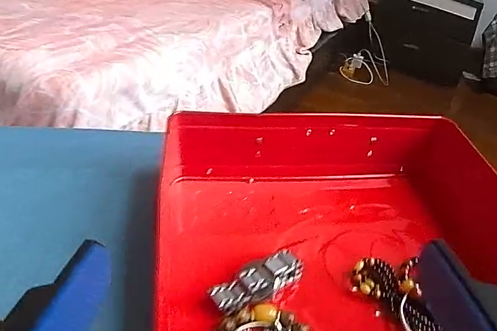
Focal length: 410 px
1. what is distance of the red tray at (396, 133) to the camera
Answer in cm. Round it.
About 35 cm.
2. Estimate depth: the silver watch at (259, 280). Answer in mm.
Roughly 247 mm.
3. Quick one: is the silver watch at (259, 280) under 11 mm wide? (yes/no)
no
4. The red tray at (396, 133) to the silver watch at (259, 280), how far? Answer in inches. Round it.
That's roughly 7 in.
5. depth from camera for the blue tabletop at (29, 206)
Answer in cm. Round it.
About 29 cm.
